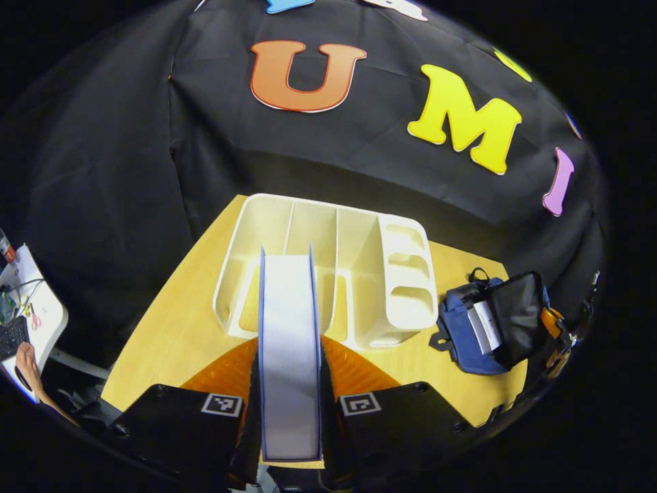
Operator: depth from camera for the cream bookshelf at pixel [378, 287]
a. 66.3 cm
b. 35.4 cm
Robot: b. 35.4 cm
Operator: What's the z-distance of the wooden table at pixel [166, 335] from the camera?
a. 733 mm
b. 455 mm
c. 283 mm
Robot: c. 283 mm
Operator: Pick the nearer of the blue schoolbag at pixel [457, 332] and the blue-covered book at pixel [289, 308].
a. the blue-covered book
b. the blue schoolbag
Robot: a. the blue-covered book
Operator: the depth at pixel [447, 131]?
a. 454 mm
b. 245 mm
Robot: a. 454 mm
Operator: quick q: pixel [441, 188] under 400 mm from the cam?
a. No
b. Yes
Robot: a. No
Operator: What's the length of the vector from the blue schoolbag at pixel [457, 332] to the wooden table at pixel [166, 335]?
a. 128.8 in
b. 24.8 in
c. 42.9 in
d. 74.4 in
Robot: b. 24.8 in
